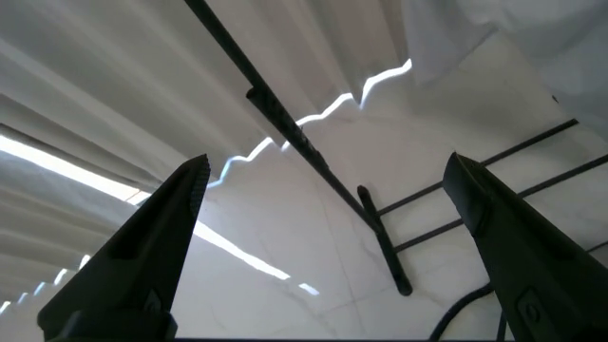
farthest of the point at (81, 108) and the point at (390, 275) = the point at (81, 108)
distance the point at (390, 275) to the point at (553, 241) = 0.926 m
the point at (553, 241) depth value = 0.133 m
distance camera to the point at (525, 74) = 1.097 m
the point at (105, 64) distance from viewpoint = 1.066 m
